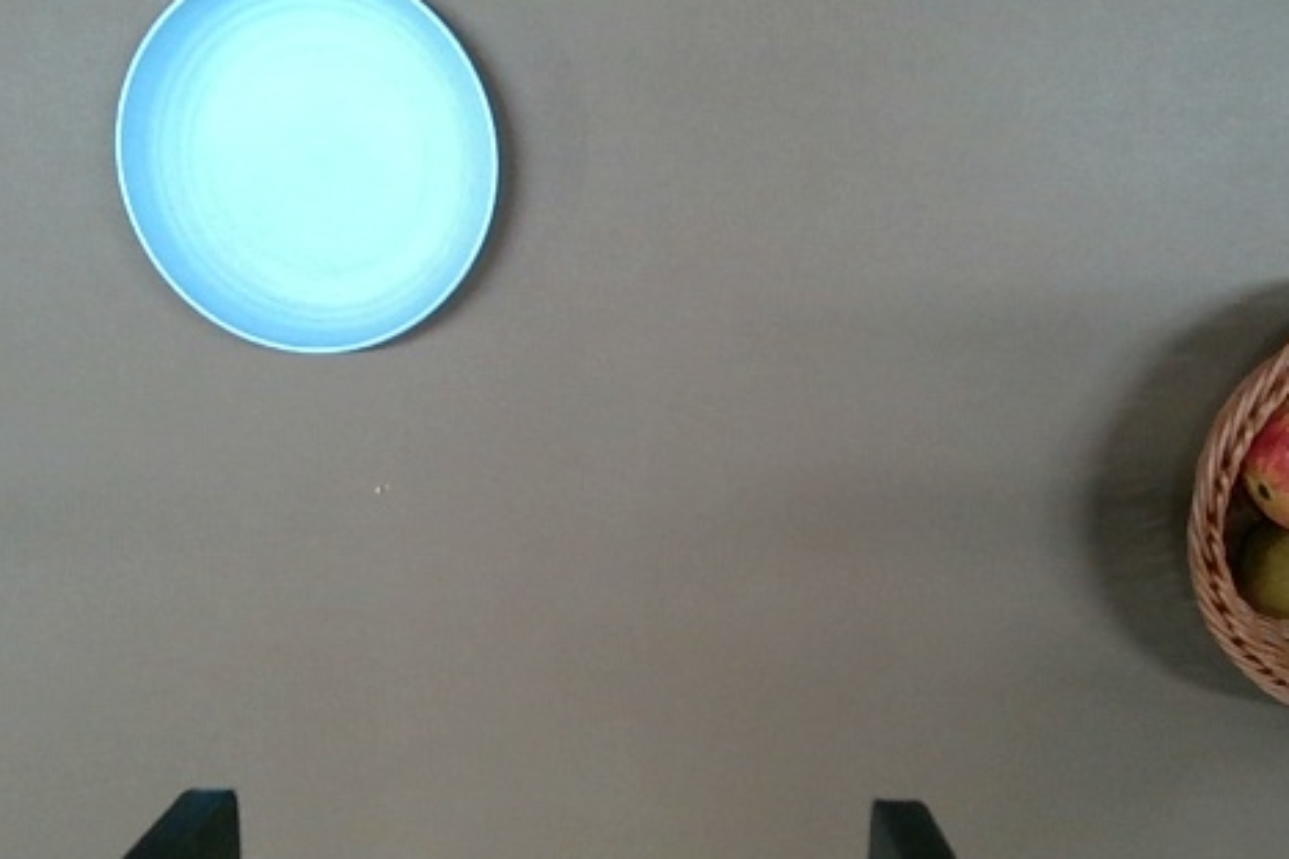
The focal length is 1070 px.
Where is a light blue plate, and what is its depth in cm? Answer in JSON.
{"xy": [304, 114], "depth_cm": 56.1}
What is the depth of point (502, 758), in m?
0.65
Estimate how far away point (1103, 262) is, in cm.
57.5
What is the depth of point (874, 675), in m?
0.63
